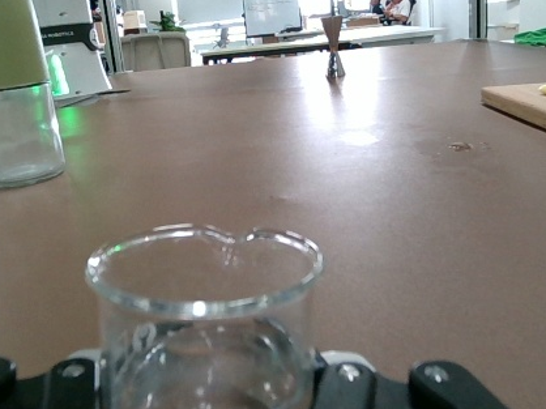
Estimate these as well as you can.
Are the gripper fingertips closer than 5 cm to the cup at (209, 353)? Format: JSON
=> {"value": true}
